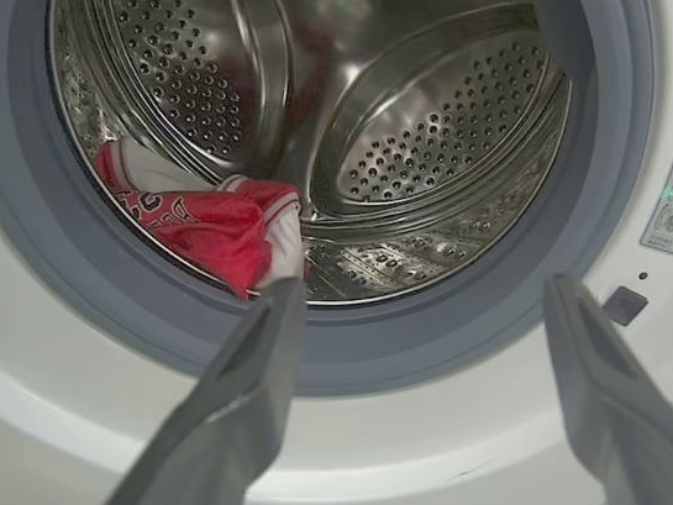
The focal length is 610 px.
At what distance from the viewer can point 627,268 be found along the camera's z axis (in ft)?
1.101

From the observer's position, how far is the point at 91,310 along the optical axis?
0.371 m

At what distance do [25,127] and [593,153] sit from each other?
0.293 m

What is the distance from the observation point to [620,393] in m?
0.072

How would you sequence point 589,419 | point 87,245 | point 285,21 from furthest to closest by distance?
1. point 285,21
2. point 87,245
3. point 589,419

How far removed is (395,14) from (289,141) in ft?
0.603

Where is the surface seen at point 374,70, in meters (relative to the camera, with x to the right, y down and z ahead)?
(0.041, -0.196, 0.664)

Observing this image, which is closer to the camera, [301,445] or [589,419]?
[589,419]

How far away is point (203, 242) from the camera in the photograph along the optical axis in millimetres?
452

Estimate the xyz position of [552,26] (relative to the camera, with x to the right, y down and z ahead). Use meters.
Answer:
(0.119, -0.126, 0.325)

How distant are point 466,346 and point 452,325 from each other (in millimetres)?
16

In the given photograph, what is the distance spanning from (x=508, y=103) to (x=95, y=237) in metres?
0.470

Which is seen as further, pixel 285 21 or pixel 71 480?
pixel 285 21

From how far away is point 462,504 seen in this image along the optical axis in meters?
0.419

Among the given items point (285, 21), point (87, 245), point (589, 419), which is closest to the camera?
point (589, 419)

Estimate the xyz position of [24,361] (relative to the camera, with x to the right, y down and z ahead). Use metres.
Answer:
(-0.186, 0.066, 0.395)

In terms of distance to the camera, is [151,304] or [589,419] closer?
[589,419]

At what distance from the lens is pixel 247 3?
0.638m

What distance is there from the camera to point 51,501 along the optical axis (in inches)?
17.00

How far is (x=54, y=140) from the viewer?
39.3cm

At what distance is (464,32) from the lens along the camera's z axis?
0.638 meters

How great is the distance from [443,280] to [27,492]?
308 millimetres

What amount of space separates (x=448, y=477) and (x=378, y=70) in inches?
17.13
